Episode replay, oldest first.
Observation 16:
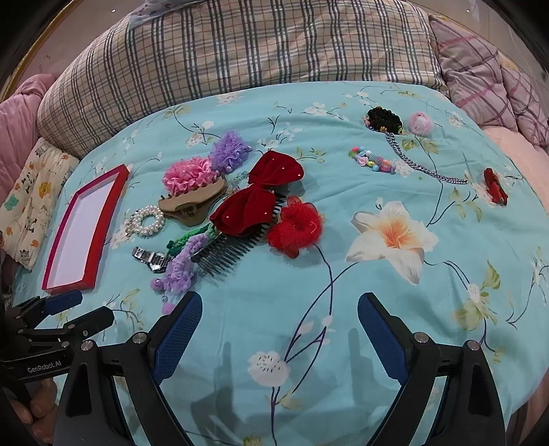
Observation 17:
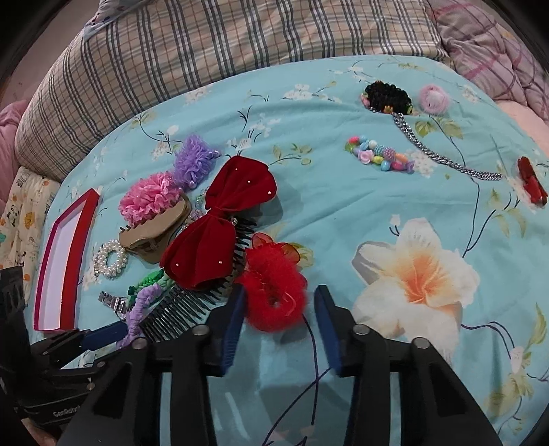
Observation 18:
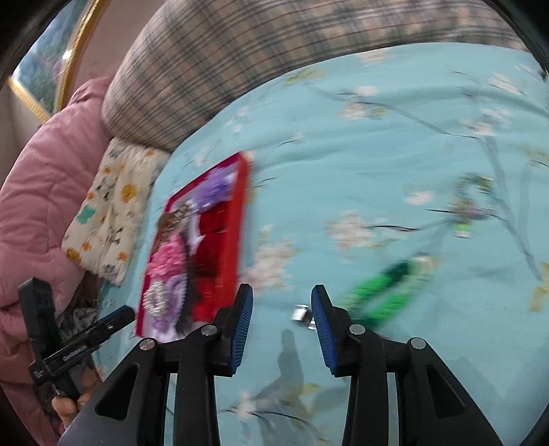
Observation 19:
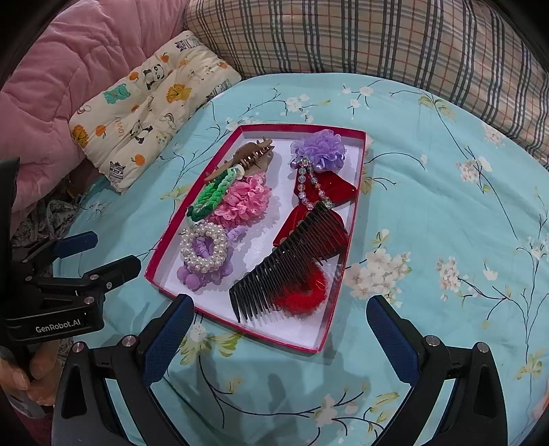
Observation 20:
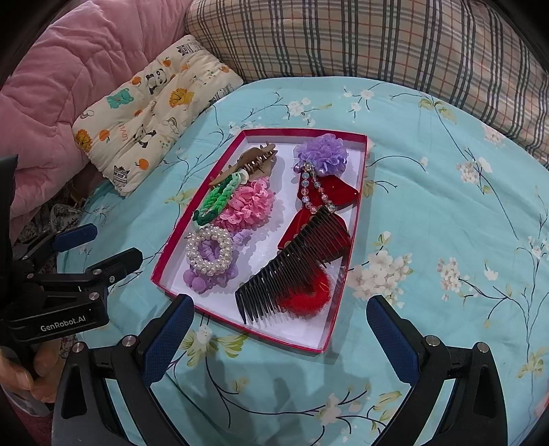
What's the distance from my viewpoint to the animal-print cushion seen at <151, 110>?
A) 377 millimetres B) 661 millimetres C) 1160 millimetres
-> A) 377 millimetres
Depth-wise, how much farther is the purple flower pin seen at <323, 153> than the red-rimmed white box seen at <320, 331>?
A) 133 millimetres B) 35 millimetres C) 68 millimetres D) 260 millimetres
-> C) 68 millimetres
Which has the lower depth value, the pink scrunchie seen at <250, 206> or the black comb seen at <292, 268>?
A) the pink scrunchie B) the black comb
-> B) the black comb
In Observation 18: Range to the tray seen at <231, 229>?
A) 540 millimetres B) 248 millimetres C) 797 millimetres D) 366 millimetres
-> B) 248 millimetres
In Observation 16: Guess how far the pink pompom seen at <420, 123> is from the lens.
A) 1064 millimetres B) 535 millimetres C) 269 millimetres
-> C) 269 millimetres
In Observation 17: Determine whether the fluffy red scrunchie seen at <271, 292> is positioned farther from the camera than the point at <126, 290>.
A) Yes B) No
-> B) No
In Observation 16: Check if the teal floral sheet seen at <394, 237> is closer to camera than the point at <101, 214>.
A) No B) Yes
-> B) Yes
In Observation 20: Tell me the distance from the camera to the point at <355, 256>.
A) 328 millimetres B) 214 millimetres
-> B) 214 millimetres
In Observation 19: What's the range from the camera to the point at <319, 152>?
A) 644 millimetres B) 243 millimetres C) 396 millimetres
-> B) 243 millimetres
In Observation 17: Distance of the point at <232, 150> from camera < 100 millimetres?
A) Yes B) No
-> B) No
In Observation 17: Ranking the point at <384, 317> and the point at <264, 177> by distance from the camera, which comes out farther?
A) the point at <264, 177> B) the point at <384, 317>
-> A) the point at <264, 177>
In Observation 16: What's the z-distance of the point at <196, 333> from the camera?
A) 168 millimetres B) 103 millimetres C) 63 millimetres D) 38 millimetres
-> A) 168 millimetres
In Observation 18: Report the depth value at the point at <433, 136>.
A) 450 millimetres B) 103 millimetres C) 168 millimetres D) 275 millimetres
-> C) 168 millimetres
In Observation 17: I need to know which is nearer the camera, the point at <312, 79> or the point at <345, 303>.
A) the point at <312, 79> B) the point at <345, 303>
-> B) the point at <345, 303>
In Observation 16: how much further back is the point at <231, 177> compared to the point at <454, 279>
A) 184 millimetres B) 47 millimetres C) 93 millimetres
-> A) 184 millimetres
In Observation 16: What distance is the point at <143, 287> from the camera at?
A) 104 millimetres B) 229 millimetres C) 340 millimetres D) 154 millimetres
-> B) 229 millimetres
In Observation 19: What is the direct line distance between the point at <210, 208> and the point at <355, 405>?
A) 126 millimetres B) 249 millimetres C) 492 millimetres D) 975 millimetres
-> B) 249 millimetres
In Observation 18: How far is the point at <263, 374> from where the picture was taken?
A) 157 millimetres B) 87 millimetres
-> A) 157 millimetres
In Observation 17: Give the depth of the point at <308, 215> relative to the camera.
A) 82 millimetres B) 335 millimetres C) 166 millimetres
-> C) 166 millimetres
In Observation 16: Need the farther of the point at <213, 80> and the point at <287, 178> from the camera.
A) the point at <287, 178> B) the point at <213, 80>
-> B) the point at <213, 80>
